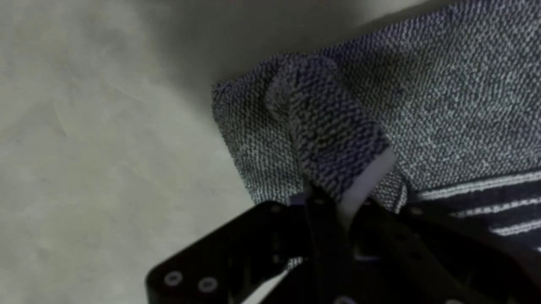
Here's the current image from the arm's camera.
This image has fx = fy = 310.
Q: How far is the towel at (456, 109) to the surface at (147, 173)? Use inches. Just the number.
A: 10.1
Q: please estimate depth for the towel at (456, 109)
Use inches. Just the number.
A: 9.1
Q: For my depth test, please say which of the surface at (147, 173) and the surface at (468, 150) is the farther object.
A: surface at (147, 173)
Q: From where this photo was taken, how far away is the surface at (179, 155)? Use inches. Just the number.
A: 10.5
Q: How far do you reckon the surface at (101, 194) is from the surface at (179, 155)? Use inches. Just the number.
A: 3.6
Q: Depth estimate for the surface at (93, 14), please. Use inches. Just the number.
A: 9.5
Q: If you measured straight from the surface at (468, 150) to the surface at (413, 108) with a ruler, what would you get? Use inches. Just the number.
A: 2.1
